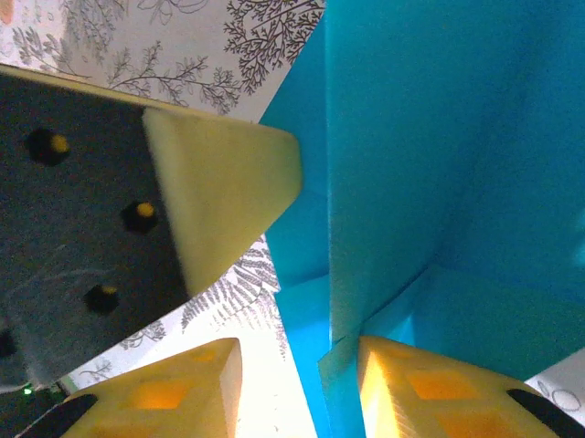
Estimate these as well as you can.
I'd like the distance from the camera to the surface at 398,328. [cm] roughly 11cm
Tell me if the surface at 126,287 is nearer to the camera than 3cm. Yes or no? no
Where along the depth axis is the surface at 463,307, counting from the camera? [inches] roughly 4in
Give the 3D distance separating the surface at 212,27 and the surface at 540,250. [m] roughly 0.14m
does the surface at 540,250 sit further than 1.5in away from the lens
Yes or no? yes
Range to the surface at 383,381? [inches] roughly 3in
